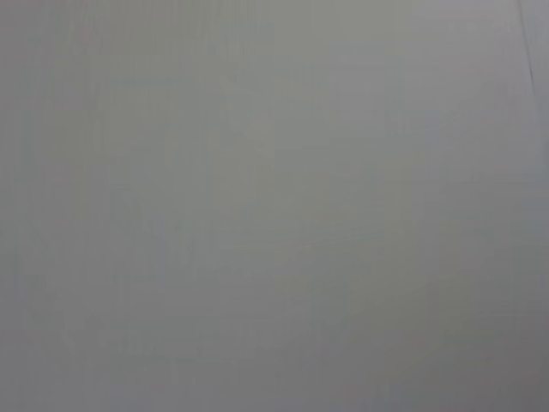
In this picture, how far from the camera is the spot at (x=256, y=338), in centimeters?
27.6
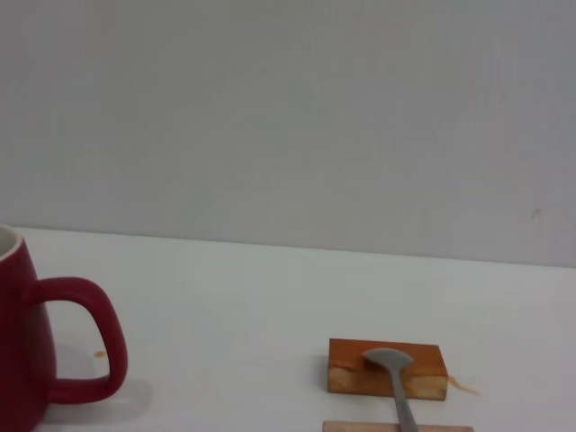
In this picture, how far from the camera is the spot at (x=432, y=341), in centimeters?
33.6
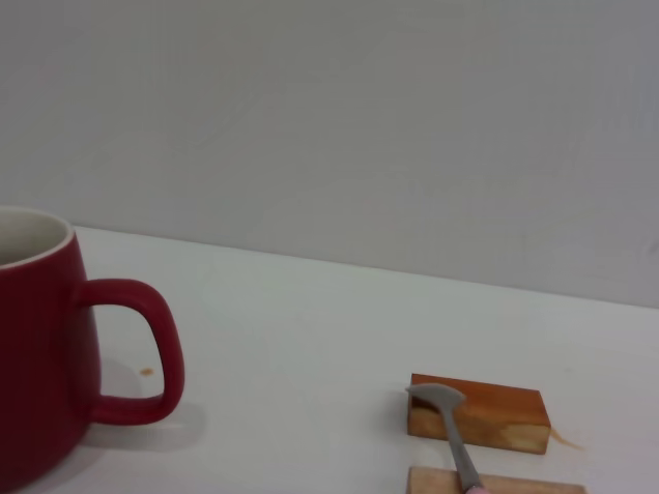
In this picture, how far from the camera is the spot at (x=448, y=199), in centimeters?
43.7
